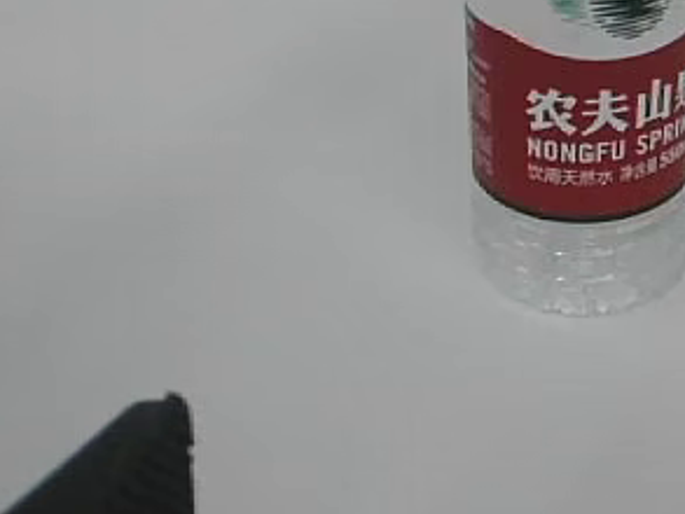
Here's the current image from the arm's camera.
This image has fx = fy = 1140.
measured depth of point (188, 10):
19.4 in
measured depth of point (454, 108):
16.3 in
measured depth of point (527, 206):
11.9 in
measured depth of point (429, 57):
17.5 in
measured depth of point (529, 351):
12.3 in
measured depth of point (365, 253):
13.9 in
